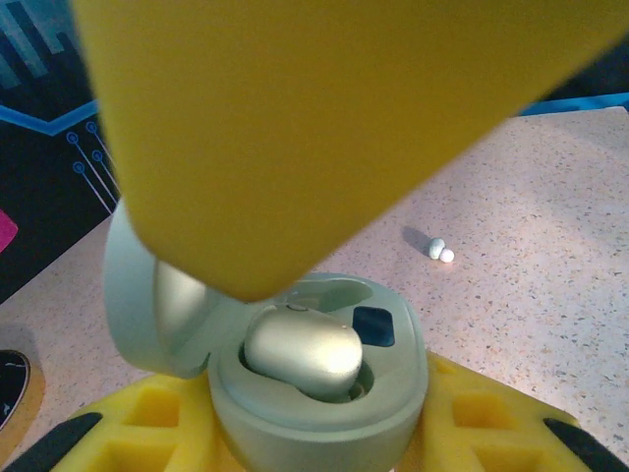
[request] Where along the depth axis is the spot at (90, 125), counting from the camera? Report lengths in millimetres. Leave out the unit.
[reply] 585
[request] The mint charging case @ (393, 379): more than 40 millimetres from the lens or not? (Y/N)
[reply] Y.
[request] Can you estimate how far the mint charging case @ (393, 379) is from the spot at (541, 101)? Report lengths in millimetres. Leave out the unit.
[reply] 629
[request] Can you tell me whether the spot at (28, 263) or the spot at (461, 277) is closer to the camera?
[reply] spot at (461, 277)
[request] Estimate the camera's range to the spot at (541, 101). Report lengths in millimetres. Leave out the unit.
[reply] 556
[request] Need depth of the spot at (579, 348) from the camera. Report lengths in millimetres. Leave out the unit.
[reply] 244
